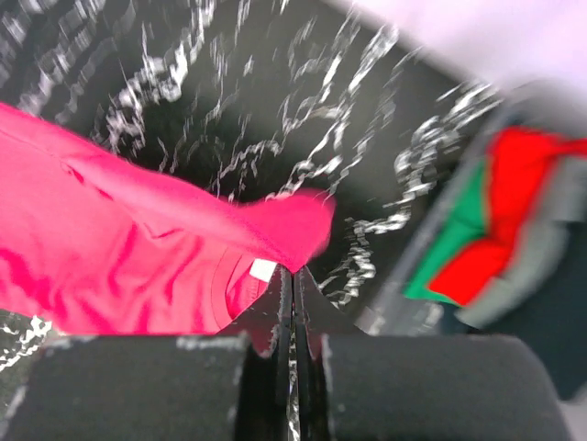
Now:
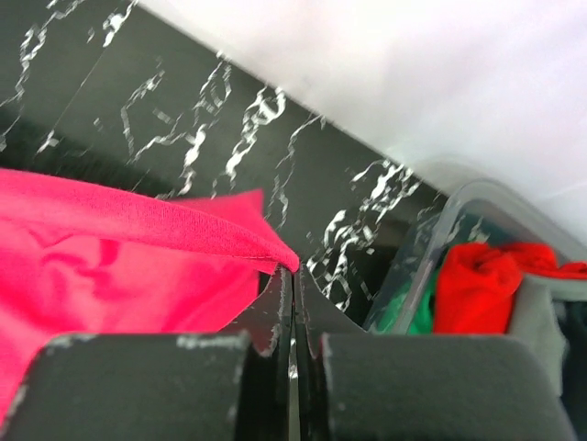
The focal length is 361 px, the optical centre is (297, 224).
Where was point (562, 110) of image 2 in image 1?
out of view
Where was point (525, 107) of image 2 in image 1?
[562, 19]
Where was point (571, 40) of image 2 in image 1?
out of view
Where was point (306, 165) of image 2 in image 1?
[406, 86]
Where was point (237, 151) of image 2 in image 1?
[358, 74]
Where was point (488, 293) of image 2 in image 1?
[525, 153]
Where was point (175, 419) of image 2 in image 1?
on the gripper
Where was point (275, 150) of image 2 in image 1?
[384, 74]
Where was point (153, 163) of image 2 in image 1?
[305, 80]
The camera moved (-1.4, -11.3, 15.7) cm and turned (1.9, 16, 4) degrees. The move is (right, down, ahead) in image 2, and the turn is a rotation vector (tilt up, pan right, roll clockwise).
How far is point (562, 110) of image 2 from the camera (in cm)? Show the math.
In image 1: out of view, so can't triangulate
Estimated depth ≈ 20.7 cm
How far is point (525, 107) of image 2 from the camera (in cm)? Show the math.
In image 1: (562, 19)
Lens distortion: small
Corrected for the turn = (562, 19) rotated by (-1.9, -16, -4) degrees = (416, 49)
Parallax in x = 416 − 525 = -109 px
Pixels from centre = 416 − 297 = 119 px
Depth = (focal length × move right − pixels from centre × move ahead) / parallax = (361 × (-1.4) − 119 × 15.7) / (-109) = (-505.4 − 1868.3) / (-109) = -2373.7 / (-109) = 21.8 cm
